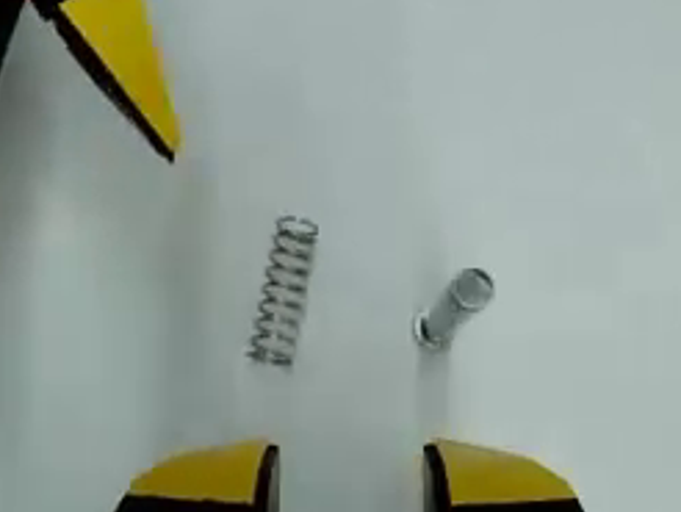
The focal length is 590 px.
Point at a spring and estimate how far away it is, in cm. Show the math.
Location: (272, 341)
Edges: (268, 364), (301, 218)
Apparent span = √((301 - 268)² + (364 - 218)²) = 150 px
True span ≈ 5.6 cm
Depth = focal length · true span / apparent span = 590 · 5.6 / 150 = 22.0 cm
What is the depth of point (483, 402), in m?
0.194
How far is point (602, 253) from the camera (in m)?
0.218
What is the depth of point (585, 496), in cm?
17.8
